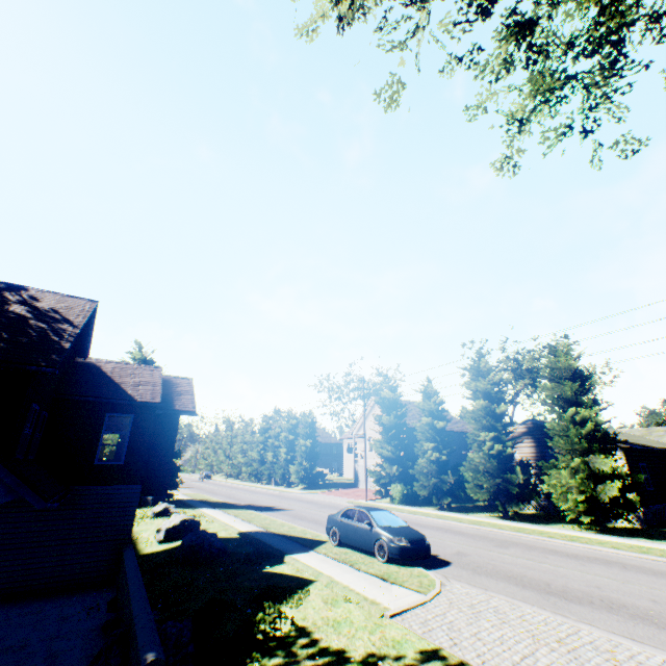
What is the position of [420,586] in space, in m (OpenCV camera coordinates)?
(2.54, 7.32, 9.62)

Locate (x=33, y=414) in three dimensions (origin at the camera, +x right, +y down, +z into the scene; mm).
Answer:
(-9785, 2672, 10891)

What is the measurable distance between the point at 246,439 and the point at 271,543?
58236 millimetres

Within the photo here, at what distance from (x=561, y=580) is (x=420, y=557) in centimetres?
429

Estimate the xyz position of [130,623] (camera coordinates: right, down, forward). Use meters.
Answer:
(-4.61, 6.63, 7.59)

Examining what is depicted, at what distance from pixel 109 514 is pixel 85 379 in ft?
19.2

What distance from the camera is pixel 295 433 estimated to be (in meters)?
51.9

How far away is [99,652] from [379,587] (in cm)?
690

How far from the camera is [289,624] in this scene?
752cm

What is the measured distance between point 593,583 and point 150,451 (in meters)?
17.2

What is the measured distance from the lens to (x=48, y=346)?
34.8 feet

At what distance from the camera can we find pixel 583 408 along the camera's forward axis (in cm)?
1981

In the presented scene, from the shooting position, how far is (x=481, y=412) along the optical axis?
2531 centimetres

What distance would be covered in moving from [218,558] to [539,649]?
11.4m

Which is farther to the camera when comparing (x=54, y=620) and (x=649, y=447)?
(x=649, y=447)

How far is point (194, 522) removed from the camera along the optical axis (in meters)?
18.2

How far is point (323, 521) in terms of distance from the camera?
20.8m

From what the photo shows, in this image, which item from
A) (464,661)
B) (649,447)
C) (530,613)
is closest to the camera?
(464,661)

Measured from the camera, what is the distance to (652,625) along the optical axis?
7516mm

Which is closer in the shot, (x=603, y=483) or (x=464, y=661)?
(x=464, y=661)

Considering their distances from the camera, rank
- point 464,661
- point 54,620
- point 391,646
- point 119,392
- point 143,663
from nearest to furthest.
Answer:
point 143,663 → point 464,661 → point 391,646 → point 54,620 → point 119,392

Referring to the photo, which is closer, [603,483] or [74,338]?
[74,338]

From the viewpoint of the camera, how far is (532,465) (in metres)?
22.9
